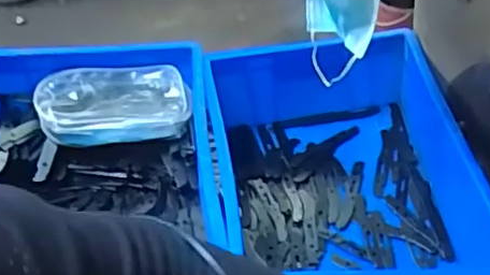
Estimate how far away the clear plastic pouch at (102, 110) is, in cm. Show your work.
Edges: (33, 107), (190, 91)
Actual span ~ 21.3 cm
Span in the image = sqrt((190 - 33)**2 + (107 - 91)**2) = 158 px
Focal length ~ 620 px
Depth = focal length * actual span / span in the image = 620 * 21.3 / 158 = 83.6 cm
